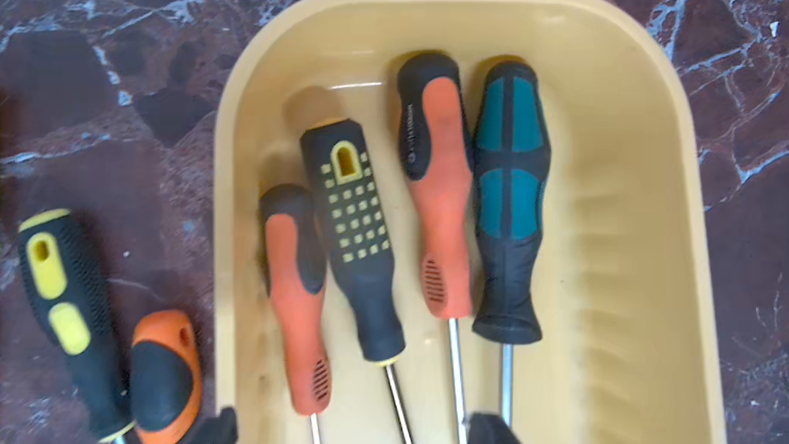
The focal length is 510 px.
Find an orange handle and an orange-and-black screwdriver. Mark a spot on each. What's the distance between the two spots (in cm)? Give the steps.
Orange handle: at (294, 249), depth ≈ 19.4 cm
Orange-and-black screwdriver: at (164, 341), depth ≈ 19.0 cm
Gap across the image ≈ 5.8 cm
Depth gap = 19.4 - 19.0 = 0.4 cm
Distance = sqrt(gap across the image^2 + depth gap^2) = sqrt(5.8^2 + 0.4^2) = 5.8 cm
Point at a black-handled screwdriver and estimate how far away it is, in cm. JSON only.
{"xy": [63, 278], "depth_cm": 18.7}
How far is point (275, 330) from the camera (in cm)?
20.9
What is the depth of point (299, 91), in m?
0.218
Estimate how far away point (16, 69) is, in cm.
21.5
